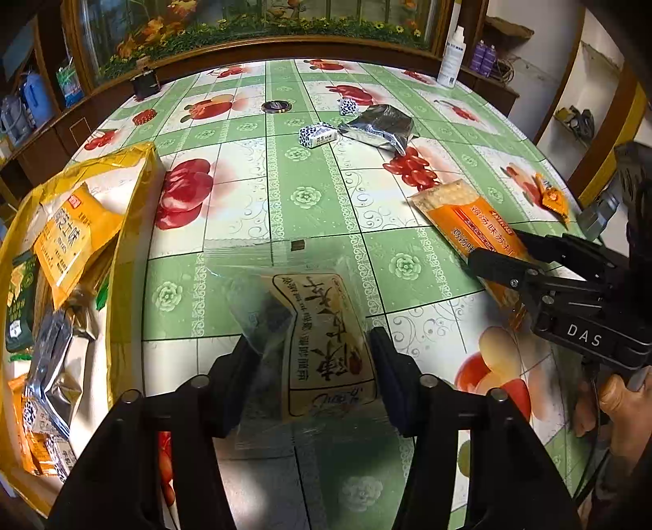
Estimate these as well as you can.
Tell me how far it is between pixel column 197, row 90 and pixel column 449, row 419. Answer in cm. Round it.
51 centimeters
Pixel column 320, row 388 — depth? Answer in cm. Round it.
9 centimeters
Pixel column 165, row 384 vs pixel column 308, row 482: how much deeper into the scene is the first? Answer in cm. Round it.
2 centimeters
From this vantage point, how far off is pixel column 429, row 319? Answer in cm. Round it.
14 centimeters
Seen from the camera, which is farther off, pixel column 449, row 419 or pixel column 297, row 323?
pixel column 297, row 323
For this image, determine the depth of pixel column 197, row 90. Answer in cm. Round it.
32 centimeters
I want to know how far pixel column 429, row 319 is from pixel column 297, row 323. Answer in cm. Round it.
9 centimeters
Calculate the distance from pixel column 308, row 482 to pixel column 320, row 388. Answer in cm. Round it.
6 centimeters
